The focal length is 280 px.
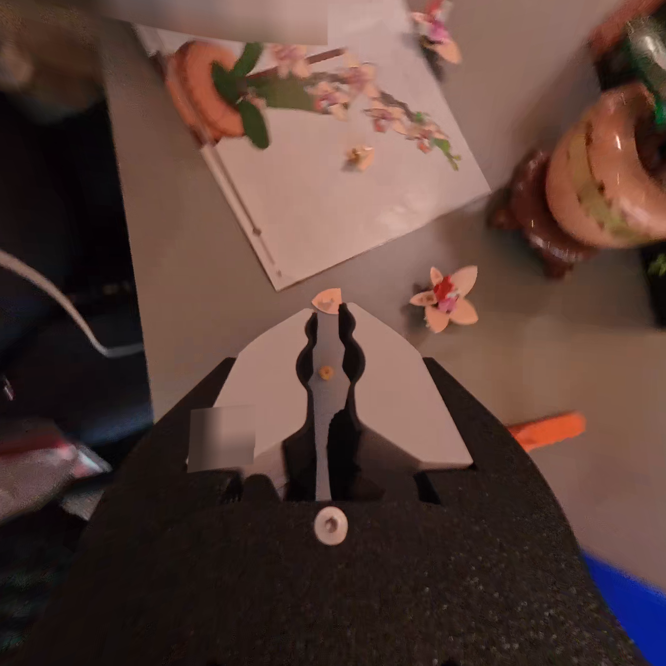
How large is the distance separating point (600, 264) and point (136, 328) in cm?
38.4

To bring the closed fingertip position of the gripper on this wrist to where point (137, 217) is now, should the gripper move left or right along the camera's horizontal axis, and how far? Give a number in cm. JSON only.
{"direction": "left", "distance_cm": 10.6}

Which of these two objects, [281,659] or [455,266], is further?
[455,266]

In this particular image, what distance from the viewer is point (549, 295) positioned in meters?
0.211

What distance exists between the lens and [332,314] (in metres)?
0.172

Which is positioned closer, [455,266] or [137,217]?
[137,217]

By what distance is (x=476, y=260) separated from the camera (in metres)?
0.199

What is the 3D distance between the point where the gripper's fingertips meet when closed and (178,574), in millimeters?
113

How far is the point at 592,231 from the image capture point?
0.159 metres

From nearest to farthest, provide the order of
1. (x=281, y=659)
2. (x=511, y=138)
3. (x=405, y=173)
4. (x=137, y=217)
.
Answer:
(x=281, y=659) → (x=137, y=217) → (x=405, y=173) → (x=511, y=138)

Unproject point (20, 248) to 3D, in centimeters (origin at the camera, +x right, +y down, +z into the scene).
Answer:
(-21.8, -5.9, 19.5)

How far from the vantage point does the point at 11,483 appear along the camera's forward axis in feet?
0.660

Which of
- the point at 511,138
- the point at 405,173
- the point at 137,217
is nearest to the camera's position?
the point at 137,217

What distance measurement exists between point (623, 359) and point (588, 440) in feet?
0.241

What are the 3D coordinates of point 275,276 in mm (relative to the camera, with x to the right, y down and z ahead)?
(-34, -34, 166)

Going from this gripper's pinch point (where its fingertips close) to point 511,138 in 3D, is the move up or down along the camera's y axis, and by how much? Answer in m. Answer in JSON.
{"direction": "up", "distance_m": 0.140}

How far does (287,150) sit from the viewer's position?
17.6cm

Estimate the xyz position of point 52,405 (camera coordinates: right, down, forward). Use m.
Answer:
(-0.226, 0.058, 0.226)

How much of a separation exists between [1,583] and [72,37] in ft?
1.172

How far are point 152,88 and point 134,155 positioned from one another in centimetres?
4.3

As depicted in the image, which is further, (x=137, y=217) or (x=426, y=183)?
(x=426, y=183)

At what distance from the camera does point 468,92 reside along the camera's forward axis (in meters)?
0.211

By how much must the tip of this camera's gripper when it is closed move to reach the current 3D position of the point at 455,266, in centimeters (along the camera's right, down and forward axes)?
(8.7, -3.6, 5.2)

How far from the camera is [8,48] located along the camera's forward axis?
0.188 m

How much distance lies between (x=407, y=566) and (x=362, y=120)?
23.2 cm

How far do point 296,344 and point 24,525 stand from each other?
8.47 inches

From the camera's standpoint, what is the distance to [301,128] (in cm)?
17.9
